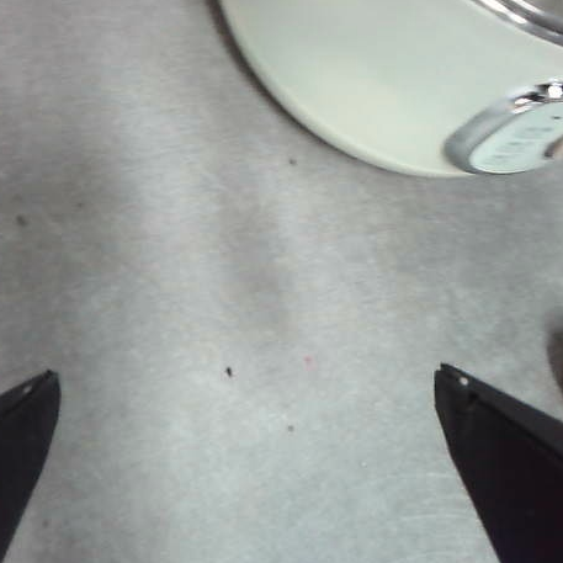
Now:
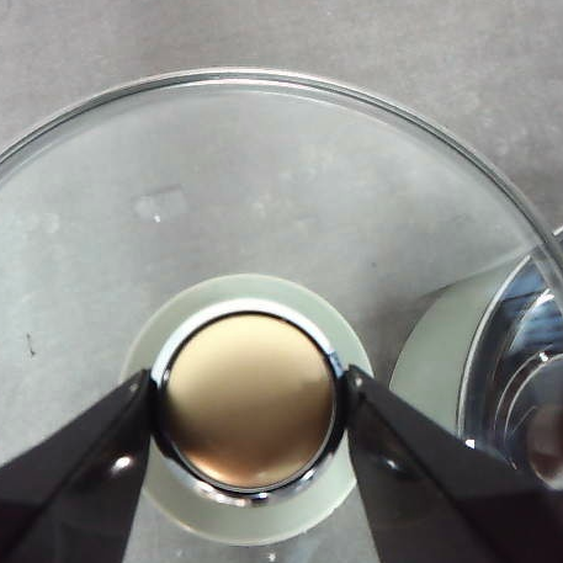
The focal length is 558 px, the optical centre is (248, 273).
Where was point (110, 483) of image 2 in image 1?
on the gripper
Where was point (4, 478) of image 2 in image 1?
on the gripper
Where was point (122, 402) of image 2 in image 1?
on the gripper
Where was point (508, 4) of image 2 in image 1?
out of view
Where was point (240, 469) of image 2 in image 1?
out of view
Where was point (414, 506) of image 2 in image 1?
on the gripper
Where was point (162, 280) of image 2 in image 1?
out of view
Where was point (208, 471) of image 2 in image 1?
out of view
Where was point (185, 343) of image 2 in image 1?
out of view
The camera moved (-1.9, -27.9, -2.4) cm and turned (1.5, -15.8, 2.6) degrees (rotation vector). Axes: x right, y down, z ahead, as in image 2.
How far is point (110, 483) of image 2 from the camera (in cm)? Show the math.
Match in image 1: it moves with the camera, so can't triangulate
Depth by eye ≈ 9.8 cm
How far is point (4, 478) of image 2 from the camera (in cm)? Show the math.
Match in image 1: it moves with the camera, so can't triangulate
Depth by eye ≈ 8.3 cm
